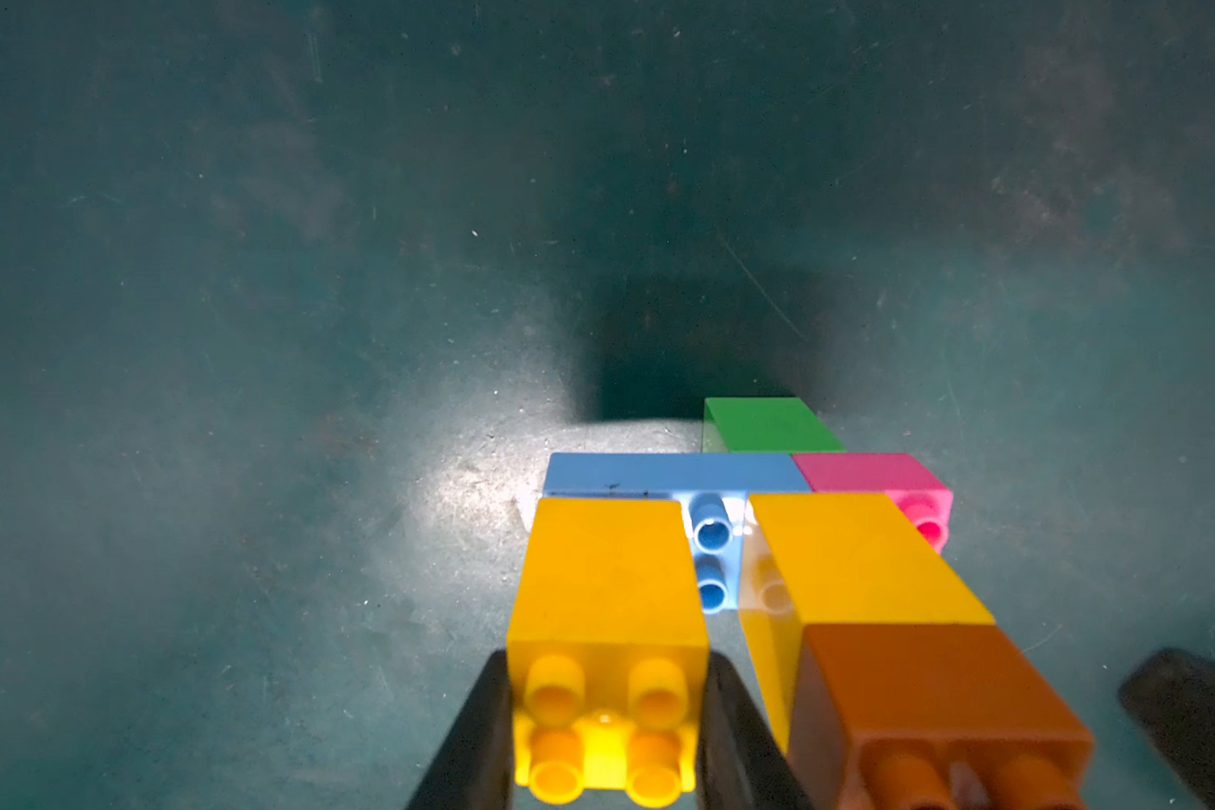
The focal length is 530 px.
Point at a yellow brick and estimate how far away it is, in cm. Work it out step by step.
Location: (607, 639)
Edges: (508, 649), (708, 654)
Size in pixels = √((708 - 508)² + (654 - 649)²) = 200 px
Physical size ≈ 3.1 cm
Distance = focal length × physical size / size in pixels = 530 × 3.1 / 200 = 8.2 cm
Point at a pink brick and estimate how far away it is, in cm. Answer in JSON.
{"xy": [853, 472], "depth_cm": 12.5}
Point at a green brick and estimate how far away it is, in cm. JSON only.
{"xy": [754, 427], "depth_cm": 15.0}
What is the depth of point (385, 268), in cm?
15.8
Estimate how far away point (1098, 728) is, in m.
0.213
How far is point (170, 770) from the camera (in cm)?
22.0
